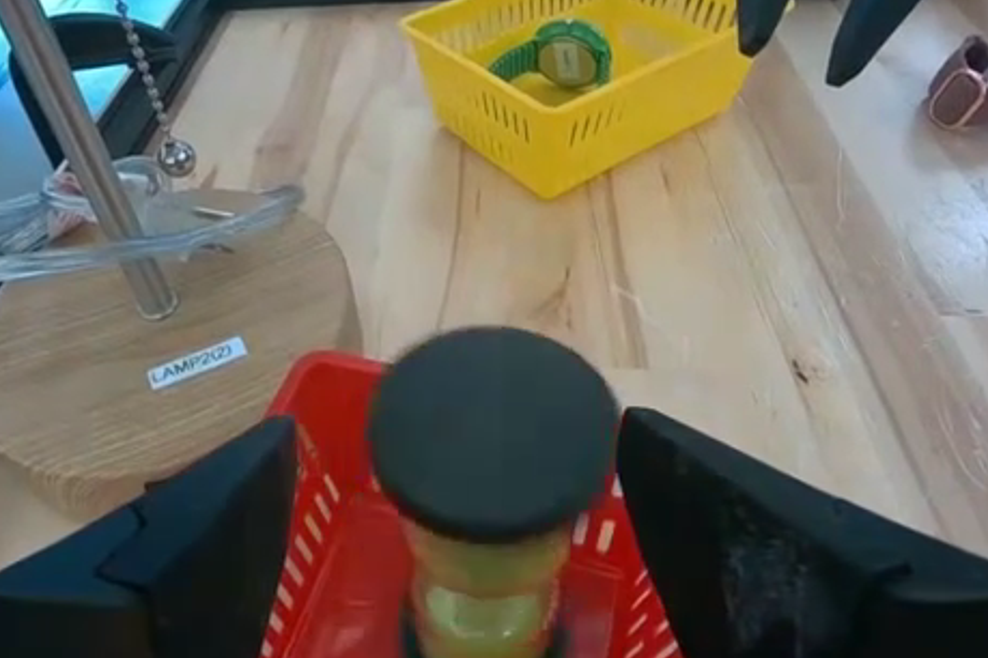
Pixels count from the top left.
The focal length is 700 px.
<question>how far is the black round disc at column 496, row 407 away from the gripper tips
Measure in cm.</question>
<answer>Close to 1.9cm.</answer>
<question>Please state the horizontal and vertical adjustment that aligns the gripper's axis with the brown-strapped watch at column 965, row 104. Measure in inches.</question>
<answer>Move the gripper 10.1in to the right and 1.6in up.</answer>
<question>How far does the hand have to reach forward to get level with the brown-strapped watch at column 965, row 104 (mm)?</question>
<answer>247mm forward.</answer>
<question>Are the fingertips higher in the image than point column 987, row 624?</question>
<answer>Yes.</answer>
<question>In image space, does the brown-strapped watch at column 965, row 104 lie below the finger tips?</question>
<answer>No.</answer>
